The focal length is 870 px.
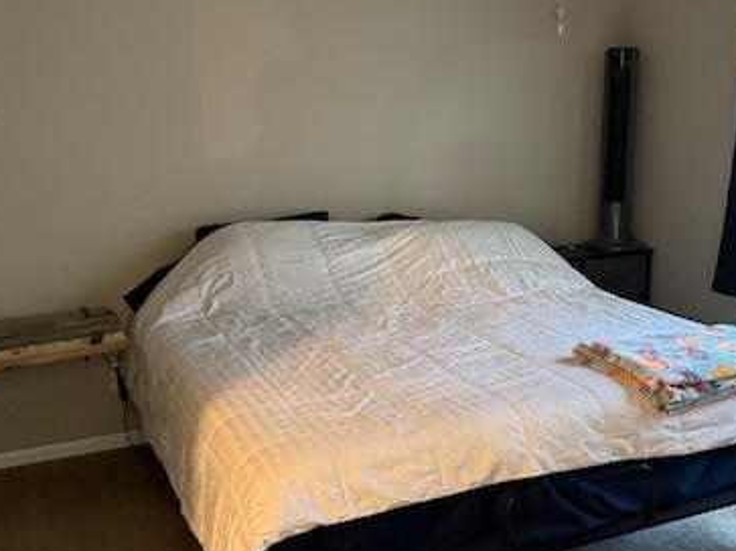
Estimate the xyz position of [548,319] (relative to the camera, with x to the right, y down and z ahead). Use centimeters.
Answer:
(68, 16, 327)

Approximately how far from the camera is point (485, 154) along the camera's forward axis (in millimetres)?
4273

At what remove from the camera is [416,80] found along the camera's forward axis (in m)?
4.06

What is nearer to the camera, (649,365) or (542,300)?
(649,365)

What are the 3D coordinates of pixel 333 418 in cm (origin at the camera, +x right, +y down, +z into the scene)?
(-9, 37, 233)

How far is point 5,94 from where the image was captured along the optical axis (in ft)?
11.2

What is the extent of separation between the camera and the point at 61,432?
3.75 m

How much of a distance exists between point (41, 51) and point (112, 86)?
285 mm

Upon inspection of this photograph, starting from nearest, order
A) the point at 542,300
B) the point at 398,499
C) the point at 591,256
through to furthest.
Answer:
the point at 398,499 → the point at 542,300 → the point at 591,256

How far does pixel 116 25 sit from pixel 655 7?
2552 mm

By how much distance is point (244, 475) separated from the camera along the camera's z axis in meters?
2.13

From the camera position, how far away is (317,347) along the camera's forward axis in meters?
2.96

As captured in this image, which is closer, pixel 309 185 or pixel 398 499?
pixel 398 499

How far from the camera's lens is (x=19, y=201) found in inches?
138

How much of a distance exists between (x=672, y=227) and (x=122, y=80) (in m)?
2.66

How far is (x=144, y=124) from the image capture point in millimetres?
3630

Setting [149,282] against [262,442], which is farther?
[149,282]

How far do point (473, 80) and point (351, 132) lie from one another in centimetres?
68

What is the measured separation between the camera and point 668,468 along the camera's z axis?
2530mm

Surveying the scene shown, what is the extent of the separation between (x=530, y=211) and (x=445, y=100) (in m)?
0.75

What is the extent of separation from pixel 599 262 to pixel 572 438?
2.12 m

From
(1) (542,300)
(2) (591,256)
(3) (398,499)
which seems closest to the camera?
(3) (398,499)

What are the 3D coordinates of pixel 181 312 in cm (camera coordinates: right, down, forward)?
(-69, 14, 333)
